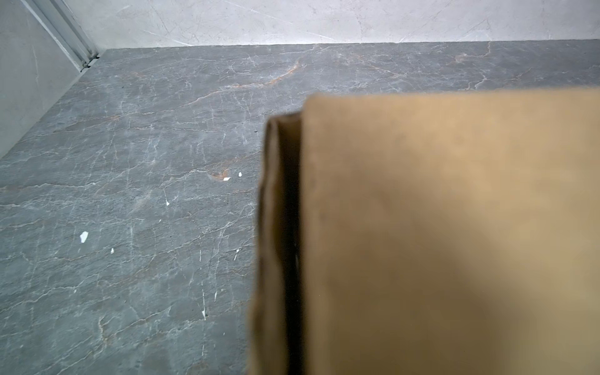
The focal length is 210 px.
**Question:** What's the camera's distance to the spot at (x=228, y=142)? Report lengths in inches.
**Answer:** approximately 9.7 inches

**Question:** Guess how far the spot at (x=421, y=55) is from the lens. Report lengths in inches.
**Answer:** approximately 13.5 inches

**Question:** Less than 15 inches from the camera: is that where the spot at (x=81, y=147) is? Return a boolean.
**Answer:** true

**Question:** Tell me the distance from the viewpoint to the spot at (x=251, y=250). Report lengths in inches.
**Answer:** approximately 7.1 inches

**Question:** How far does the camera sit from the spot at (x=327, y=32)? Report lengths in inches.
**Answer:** approximately 15.1 inches

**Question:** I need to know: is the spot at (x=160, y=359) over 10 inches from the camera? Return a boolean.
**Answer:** false

